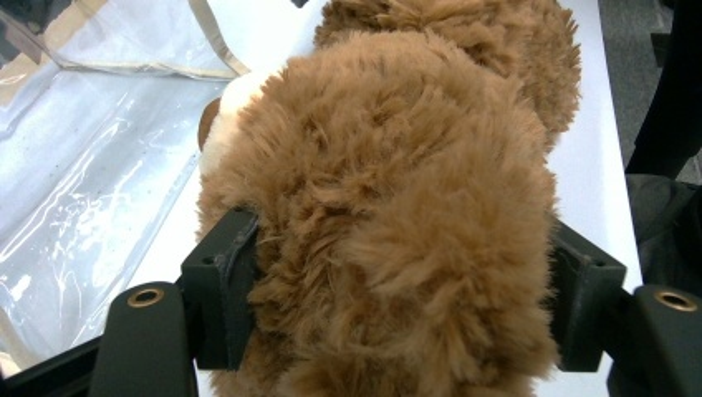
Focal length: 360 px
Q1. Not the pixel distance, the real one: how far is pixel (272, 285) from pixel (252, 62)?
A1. About 28.3 centimetres apart.

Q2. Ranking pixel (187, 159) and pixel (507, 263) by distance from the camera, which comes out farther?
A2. Pixel (187, 159) is deeper.

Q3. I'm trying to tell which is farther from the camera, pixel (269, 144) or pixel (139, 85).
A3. Pixel (139, 85) is the more distant one.

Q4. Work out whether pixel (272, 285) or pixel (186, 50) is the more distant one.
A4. Probably pixel (186, 50).

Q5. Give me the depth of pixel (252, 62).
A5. I'd say 31.5 centimetres.

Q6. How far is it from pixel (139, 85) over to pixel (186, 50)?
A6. Roughly 5.2 centimetres in a straight line.

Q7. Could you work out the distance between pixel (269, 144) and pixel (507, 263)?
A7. It's about 5.7 centimetres.

